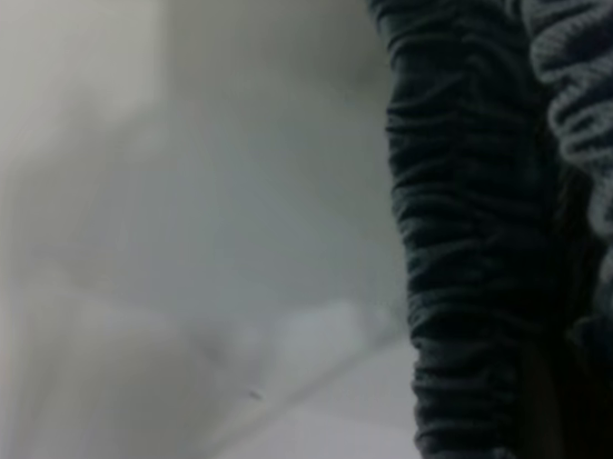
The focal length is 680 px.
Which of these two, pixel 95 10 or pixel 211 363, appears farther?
pixel 211 363

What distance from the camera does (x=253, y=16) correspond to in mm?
201

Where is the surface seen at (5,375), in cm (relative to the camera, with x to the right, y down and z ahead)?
(-9.8, 4.8, 22.8)

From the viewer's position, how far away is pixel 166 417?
245 millimetres

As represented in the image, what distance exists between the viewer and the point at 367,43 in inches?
8.25

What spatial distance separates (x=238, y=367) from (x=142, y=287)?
0.151 feet

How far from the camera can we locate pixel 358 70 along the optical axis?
212 millimetres

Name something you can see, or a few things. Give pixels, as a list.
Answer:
- ruched waistband [465, 237]

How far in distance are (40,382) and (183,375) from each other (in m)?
0.046

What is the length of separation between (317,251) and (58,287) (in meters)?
0.084

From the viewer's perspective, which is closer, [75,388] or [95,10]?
[95,10]

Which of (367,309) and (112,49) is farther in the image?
(367,309)

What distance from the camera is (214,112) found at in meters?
0.209

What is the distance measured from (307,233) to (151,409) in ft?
0.275

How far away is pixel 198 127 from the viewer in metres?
0.210

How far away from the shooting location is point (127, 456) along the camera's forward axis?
9.76 inches

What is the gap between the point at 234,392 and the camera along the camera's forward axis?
9.74 inches

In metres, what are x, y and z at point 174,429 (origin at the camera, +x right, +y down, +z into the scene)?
(-0.048, 0.072, 0.248)
